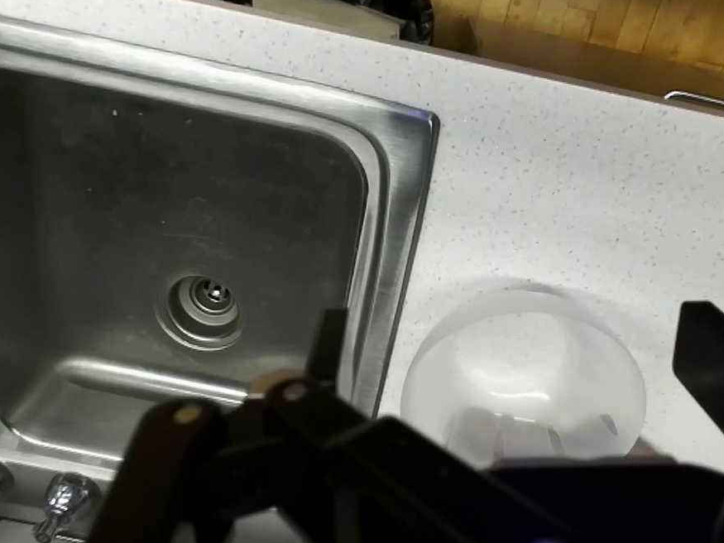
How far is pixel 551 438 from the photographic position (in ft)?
1.872

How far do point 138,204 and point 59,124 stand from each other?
111 mm

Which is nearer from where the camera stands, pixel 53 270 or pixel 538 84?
pixel 538 84

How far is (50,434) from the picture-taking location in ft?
2.365

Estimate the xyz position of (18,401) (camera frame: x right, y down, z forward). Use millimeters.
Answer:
(-391, 149, 721)

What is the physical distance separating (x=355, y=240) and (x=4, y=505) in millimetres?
544

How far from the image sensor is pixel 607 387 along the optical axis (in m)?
0.539

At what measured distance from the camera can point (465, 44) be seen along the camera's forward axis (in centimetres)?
117.9

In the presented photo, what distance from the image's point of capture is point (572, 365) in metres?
0.560

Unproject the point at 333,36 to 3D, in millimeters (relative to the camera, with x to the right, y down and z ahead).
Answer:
(-21, -177, 456)

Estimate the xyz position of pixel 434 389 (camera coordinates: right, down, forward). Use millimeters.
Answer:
(70, 112, 571)

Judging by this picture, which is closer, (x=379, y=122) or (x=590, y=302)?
(x=379, y=122)

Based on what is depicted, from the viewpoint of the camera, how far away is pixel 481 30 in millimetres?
1228

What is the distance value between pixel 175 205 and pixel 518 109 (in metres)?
0.400

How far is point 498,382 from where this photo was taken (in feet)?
1.922

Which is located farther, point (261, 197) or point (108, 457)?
point (108, 457)

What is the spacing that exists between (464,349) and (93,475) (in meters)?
0.457

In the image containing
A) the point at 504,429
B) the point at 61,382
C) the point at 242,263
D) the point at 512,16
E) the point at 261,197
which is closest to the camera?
the point at 504,429

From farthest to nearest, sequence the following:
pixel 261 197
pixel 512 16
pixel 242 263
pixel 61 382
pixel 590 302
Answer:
pixel 512 16, pixel 61 382, pixel 242 263, pixel 261 197, pixel 590 302

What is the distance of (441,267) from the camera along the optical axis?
535mm

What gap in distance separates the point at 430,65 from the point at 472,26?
0.870 meters

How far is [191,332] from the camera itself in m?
0.781

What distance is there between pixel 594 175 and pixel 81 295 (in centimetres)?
60.5
